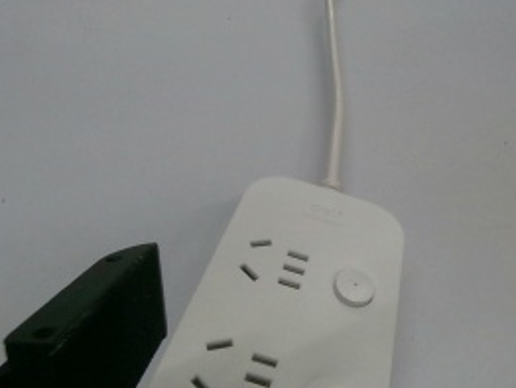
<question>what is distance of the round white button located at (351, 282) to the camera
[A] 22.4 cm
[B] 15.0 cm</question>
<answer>[B] 15.0 cm</answer>
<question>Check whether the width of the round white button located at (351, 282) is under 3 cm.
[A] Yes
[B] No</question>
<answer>[A] Yes</answer>
